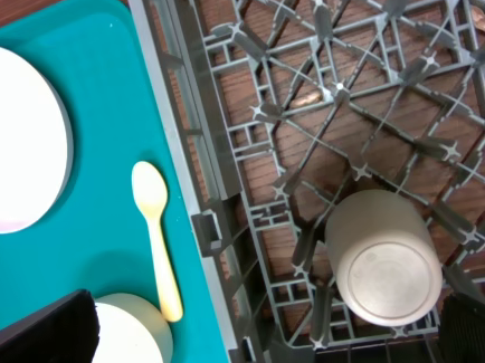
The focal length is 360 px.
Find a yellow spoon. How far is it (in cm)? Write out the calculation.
Pixel: (150, 191)
Endpoints: (145, 162), (168, 320)
Span in pixels = √((168 − 145)² + (320 − 162)²) = 160 px
Real span ≈ 15.7 cm
Depth = focal length × real span / span in pixels = 360 × 15.7 / 160 = 35.3 cm
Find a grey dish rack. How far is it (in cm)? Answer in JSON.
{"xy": [386, 356], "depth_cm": 28.7}
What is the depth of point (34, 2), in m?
0.354
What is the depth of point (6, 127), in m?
0.371
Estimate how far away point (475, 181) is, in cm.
29.0
